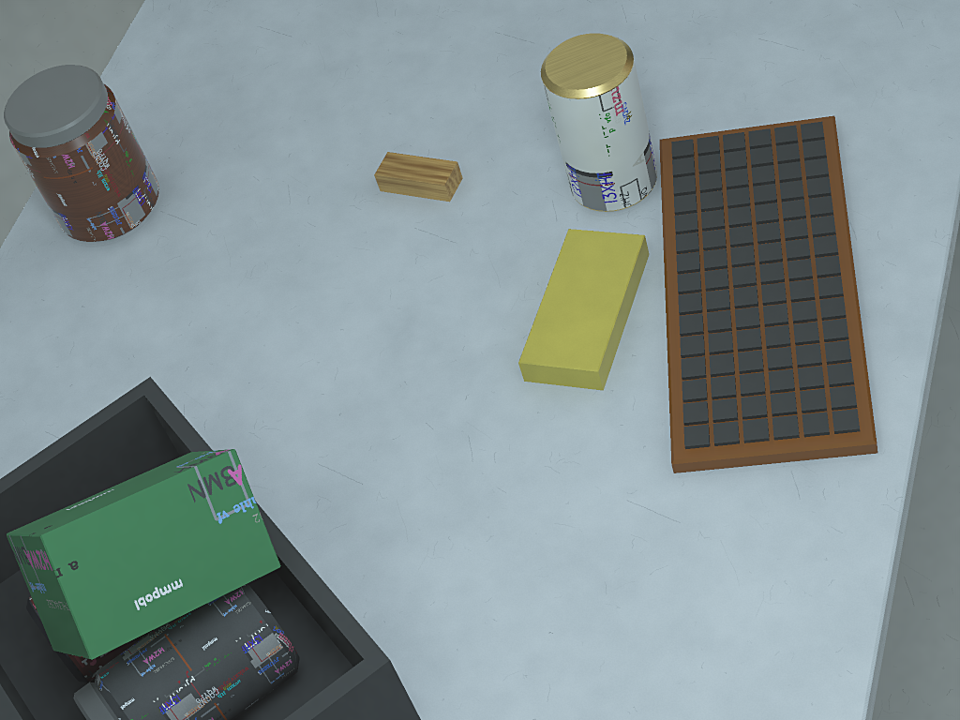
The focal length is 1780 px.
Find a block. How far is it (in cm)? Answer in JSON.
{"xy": [418, 176], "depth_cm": 136.1}
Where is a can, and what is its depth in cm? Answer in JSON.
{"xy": [600, 121], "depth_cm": 124.6}
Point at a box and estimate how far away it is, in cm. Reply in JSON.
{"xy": [584, 309], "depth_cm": 123.5}
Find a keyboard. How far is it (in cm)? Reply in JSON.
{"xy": [761, 299], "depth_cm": 121.6}
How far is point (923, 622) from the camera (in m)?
1.730
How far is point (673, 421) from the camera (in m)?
1.168
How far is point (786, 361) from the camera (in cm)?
117.4
